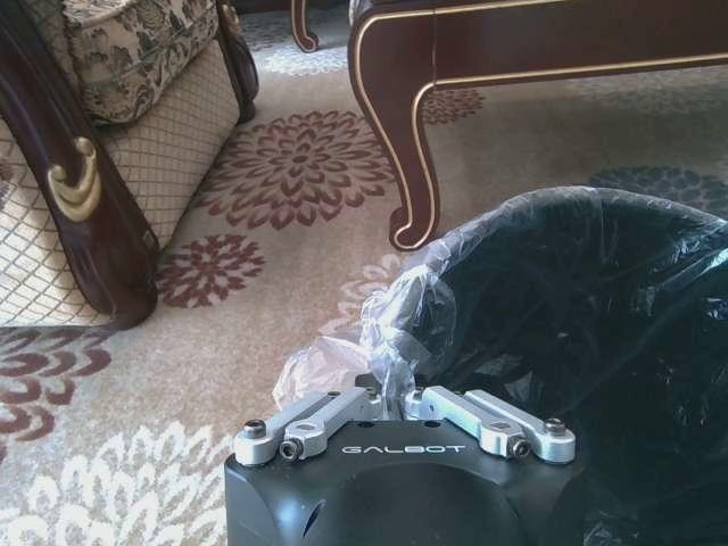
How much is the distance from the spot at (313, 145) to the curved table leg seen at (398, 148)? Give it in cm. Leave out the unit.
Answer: 56.5
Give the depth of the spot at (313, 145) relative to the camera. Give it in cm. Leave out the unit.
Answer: 122.7
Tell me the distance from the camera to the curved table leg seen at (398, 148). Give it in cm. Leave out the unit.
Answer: 72.1
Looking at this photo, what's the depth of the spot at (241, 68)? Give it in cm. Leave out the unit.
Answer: 127.9
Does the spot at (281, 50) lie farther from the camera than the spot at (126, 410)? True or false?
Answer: True.
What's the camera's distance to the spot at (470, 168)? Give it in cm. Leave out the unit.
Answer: 104.8
